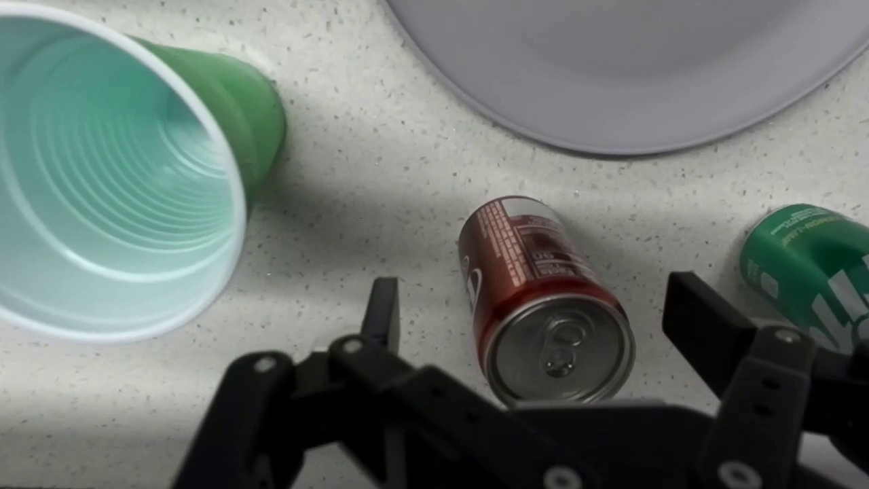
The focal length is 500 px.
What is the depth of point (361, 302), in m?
0.286
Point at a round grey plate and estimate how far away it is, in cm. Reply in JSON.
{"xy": [610, 81], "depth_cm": 23.8}
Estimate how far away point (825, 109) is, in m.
0.251
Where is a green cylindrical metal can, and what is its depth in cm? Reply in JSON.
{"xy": [807, 258], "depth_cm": 24.0}
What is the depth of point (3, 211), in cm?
15.2
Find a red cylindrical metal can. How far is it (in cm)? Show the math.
Location: (529, 265)
Edge pixels: (472, 314), (604, 288)
Apparent span = √((604 − 472)² + (314 − 288)²) = 135 px
True span ≈ 5.1 cm
Distance = focal length × true span ÷ apparent span = 500 × 5.1 ÷ 135 = 18.9 cm
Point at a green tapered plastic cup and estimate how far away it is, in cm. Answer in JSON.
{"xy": [237, 113], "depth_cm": 15.2}
